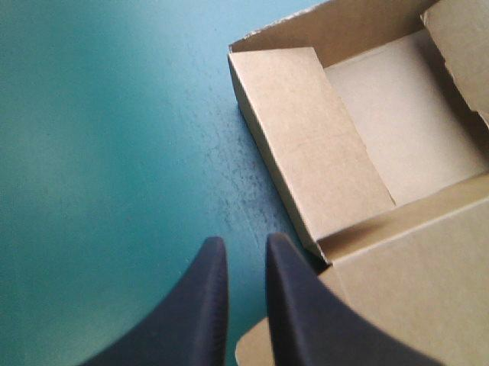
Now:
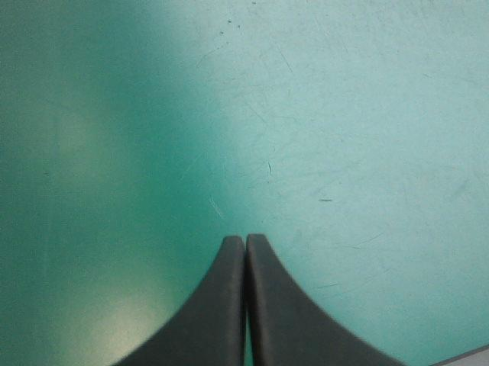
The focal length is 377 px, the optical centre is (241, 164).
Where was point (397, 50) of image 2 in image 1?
hidden
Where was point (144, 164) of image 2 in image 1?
out of view
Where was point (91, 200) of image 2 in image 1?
out of view
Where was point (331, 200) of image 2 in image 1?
out of view
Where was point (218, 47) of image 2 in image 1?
hidden
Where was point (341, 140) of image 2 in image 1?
out of view
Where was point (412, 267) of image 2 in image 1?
out of view
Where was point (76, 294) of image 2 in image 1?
out of view
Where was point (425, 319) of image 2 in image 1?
out of view
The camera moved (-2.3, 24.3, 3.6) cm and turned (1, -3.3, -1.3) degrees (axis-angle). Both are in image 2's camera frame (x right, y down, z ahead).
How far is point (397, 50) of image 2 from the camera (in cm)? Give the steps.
Match in image 1: hidden, so can't triangulate
Depth by eye ≈ 32.7 cm
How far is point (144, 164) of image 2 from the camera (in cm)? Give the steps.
Match in image 1: out of view, so can't triangulate
Depth by eye ≈ 32.7 cm
